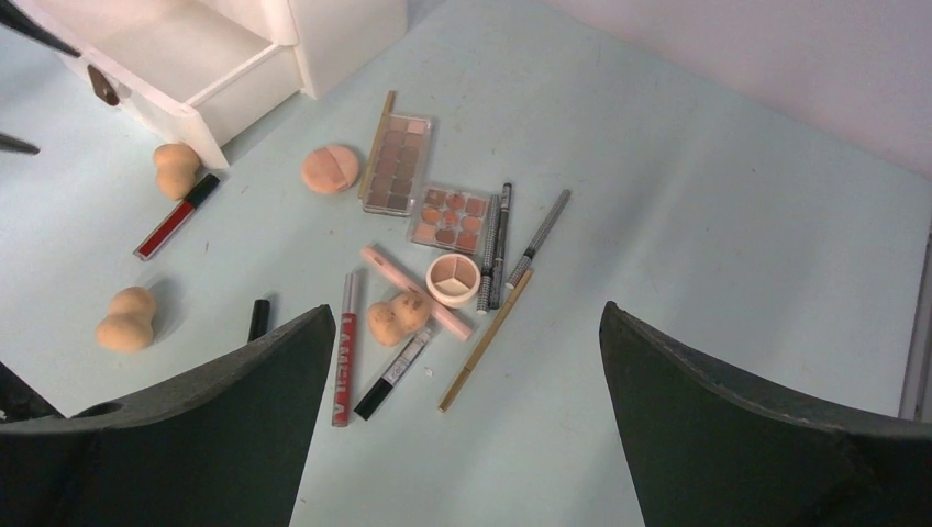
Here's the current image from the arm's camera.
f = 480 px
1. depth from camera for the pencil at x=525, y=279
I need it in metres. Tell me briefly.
Estimated at 0.446 meters.
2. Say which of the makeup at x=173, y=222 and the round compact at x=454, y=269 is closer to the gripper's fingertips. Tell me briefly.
The round compact is nearer.
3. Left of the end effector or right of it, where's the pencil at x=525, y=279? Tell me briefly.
The answer is right.
